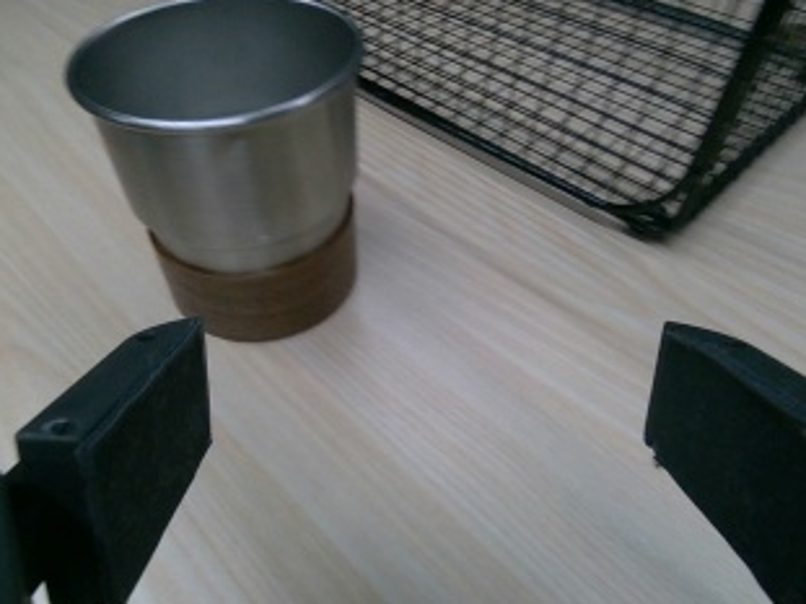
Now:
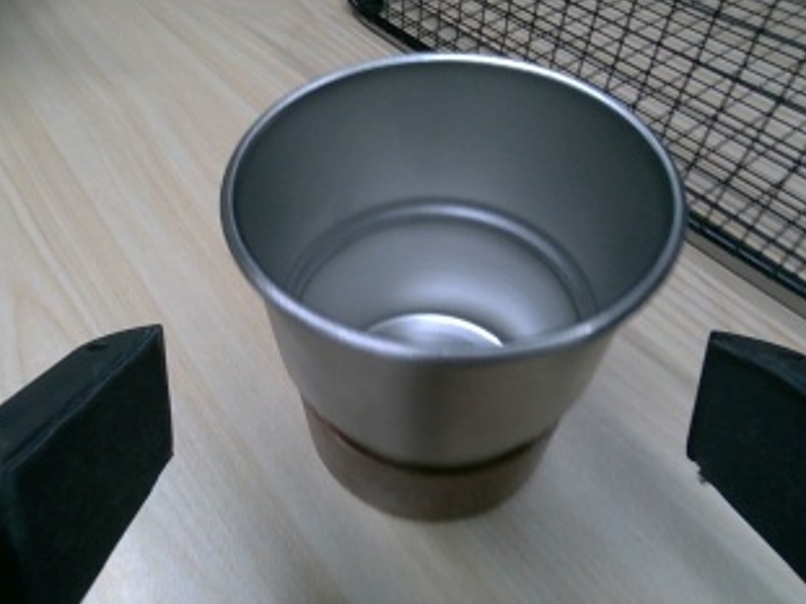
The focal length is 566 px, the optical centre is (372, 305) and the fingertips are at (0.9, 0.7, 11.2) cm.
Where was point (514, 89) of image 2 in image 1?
[272, 14]
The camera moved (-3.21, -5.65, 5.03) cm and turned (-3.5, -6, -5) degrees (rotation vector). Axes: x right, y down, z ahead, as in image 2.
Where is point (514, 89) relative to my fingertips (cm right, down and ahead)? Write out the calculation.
Match in image 1: (272, 14)
Lens distortion: small
With the camera's turn undone = (272, 14) rotated by (3.5, 6, 5) degrees = (358, -33)
Parallax in x = 358 − 514 = -156 px
Pixels from centre = 358 − 372 = -14 px
Depth = (focal length × move right − pixels from centre × move ahead) ÷ parallax = (566 × (-3.21) − (-14) × 5.03) ÷ (-156) = (-1816.86 − (-70.42)) ÷ (-156) = -1746.44 ÷ (-156) = 11.2 cm
Right of the camera = (x − centre x) × depth ÷ focal length = (514 − 372) × 11.2 ÷ 566 = 2.8 cm
Down from the camera = (y − centre y) × depth ÷ focal length = (89 − 305) × 11.2 ÷ 566 = -4.3 cm
From the fingertips = (right, down, depth) − fingertips = (2.8, -4.3, 11.2) − (0.9, 0.7, 11.2) = (1.9, -5.0, 0.0) cm
Between the fingers? no
